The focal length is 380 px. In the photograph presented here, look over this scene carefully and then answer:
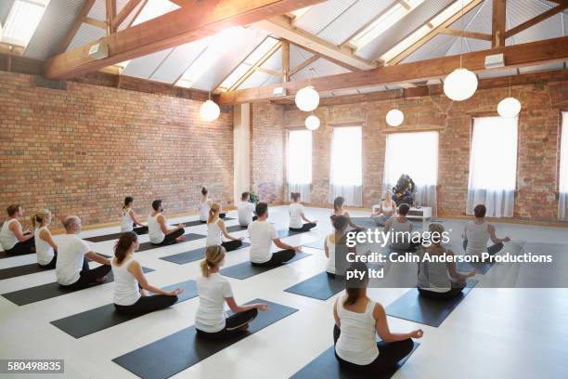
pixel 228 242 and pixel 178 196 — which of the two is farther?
pixel 178 196

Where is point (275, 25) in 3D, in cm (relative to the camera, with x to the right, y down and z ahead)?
(-13, -238, 553)

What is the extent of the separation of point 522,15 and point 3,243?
28.4ft

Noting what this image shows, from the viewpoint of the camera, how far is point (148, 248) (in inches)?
222

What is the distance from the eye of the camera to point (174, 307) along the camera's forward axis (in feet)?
11.1

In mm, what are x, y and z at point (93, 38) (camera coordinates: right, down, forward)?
(-3176, -2512, 6324)

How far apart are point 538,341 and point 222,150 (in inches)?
315

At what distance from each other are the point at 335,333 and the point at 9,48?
681cm

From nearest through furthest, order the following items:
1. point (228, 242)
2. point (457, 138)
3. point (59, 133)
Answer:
point (228, 242), point (59, 133), point (457, 138)

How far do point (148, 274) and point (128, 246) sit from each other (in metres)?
1.53

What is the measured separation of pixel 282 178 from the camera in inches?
442

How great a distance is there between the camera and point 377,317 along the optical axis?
7.06ft

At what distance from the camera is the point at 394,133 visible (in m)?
9.20

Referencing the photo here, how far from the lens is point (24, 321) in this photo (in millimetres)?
3135

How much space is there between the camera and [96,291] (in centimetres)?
384

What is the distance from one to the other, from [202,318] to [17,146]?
5394 millimetres

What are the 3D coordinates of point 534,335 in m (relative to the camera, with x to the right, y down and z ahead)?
(1.88, 1.10, 2.85)

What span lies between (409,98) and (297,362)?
7.82 metres

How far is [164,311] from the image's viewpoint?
10.9 ft

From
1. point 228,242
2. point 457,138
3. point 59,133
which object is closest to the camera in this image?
point 228,242

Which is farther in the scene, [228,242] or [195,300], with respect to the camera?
[228,242]

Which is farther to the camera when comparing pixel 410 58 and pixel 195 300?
pixel 410 58

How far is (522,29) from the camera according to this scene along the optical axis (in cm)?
552
